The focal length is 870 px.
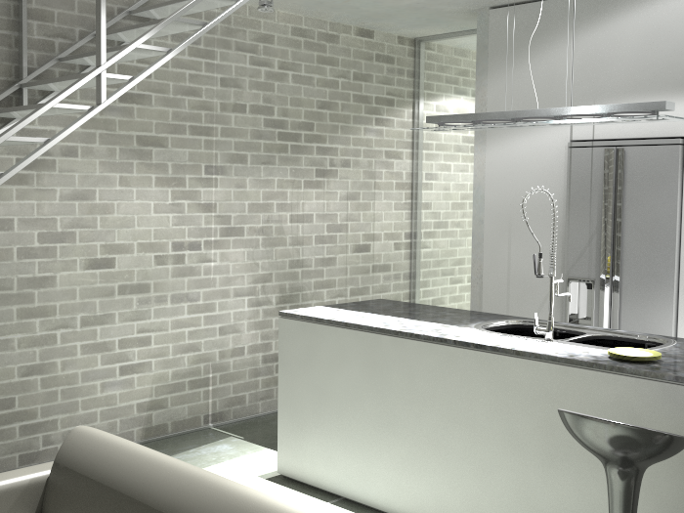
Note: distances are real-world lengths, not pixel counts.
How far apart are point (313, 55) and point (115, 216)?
83.2 inches

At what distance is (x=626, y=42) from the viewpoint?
18.0 feet

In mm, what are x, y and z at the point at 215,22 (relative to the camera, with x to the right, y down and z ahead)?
(-705, -1301, 4793)

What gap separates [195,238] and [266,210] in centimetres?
67

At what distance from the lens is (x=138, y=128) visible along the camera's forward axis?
554 cm

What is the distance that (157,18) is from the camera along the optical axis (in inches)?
215

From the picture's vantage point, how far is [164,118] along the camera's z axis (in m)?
5.68

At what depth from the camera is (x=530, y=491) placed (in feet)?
12.9

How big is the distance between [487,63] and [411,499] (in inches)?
128

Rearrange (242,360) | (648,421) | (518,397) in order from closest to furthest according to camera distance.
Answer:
(648,421)
(518,397)
(242,360)

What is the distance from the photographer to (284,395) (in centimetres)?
503

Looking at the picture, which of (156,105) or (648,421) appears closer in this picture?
(648,421)

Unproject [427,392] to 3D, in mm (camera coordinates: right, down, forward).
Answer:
(421, 670, 4299)

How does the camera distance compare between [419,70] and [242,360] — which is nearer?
[242,360]

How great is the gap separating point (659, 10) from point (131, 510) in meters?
4.27

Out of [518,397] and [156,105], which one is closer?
[518,397]

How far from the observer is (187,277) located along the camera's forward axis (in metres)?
5.89

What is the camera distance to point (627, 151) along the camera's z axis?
548cm

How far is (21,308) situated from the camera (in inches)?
199

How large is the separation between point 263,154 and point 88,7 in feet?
5.43

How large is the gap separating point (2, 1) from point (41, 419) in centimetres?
246

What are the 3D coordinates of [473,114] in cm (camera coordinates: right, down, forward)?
(73, -78, 481)

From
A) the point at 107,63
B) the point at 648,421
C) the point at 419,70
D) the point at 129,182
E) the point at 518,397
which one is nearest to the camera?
the point at 648,421
